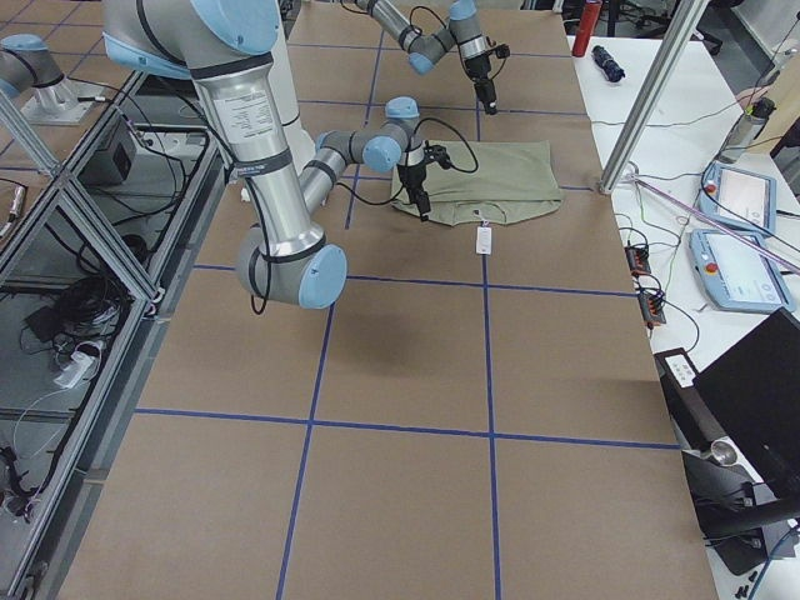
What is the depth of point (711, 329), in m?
1.279
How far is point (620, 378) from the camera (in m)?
1.084
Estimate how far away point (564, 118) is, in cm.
166.2
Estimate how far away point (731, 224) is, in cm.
146.8
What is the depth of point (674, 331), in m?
1.271
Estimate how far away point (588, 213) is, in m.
1.393
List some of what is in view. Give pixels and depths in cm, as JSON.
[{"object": "black laptop computer", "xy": [746, 393], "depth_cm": 88.3}, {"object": "aluminium frame post", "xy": [685, 23], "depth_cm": 102.3}, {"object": "red electronics board", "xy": [636, 256], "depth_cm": 137.5}, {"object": "red cylinder bottle", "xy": [589, 19], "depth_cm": 197.9}, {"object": "grey water bottle", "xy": [756, 114], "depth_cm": 155.1}, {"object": "dark blue folded umbrella", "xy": [603, 58], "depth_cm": 204.3}]
